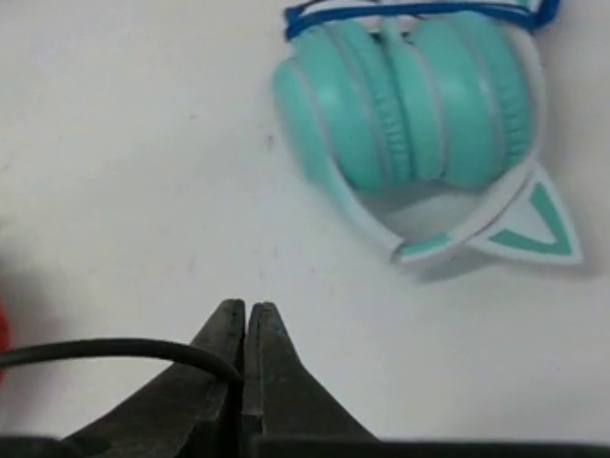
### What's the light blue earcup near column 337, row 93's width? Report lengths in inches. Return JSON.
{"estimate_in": 2.2}

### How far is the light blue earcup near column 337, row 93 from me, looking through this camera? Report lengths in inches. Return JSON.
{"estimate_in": 12.6}

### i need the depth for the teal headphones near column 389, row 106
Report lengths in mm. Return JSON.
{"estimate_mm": 317}

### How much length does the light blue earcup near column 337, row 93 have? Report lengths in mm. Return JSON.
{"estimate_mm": 82}

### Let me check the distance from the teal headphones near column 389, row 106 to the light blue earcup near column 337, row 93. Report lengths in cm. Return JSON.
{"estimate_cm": 2.4}

